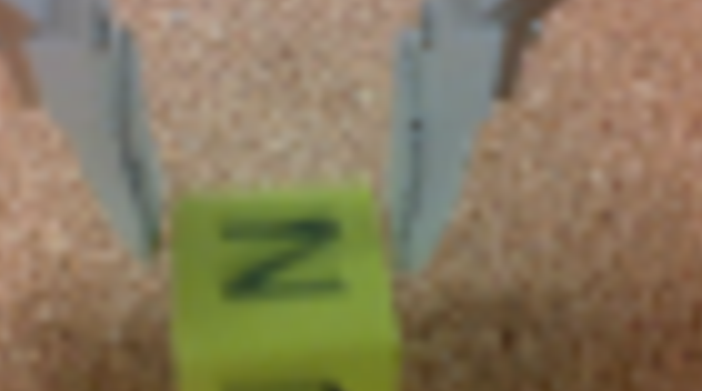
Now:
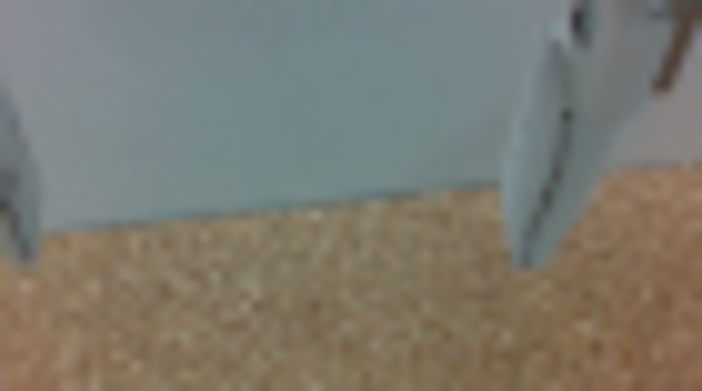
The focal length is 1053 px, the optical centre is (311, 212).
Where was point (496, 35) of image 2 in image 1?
out of view
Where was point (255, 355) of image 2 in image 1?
[206, 102]
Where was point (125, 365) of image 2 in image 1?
[34, 103]
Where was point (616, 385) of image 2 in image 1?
[683, 158]
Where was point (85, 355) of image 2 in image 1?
out of view
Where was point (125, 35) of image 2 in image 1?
out of view
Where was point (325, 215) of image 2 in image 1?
out of view
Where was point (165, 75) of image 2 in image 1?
out of view
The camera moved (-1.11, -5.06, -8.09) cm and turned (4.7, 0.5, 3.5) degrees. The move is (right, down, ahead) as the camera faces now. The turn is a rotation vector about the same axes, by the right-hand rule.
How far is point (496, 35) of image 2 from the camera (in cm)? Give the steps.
Same point in image 1: out of view, so can't triangulate
Depth ≈ 36.7 cm
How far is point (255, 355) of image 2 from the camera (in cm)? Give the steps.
Same point in image 1: (206, 102)
Lens distortion: small
Without the rotation = (206, 102) rotated by (-4.7, -0.5, -3.5) degrees = (193, 196)
Parallax in y = 196 - 355 = -159 px
Pixels from centre = 196 - 212 = -16 px
Depth = (focal length · move down - pixels from centre · move ahead) / parallax = (1053 · (-5.06) - (-16) · (-8.09)) / (-159) = (-5328.18 - 129.44) / (-159) = -5457.62 / (-159) = 34.3 cm
